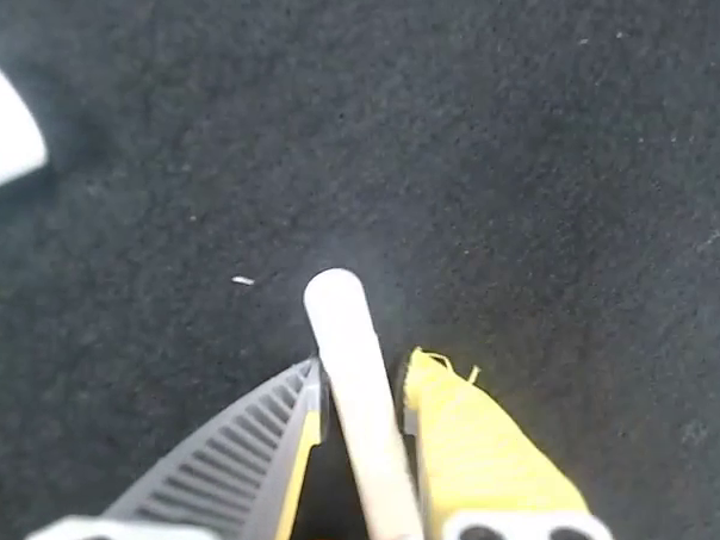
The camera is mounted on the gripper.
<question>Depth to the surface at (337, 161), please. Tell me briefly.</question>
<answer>That's 0.14 m.</answer>
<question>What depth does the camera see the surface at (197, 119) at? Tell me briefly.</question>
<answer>About 0.13 m.</answer>
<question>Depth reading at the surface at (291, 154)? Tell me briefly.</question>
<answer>The depth is 0.14 m.</answer>
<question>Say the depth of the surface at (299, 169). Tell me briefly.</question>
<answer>It's 0.14 m away.</answer>
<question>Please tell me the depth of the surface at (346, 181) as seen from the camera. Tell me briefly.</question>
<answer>Maybe 0.14 m.</answer>
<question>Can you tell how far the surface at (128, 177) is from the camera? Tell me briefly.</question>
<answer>Depth: 0.13 m.</answer>
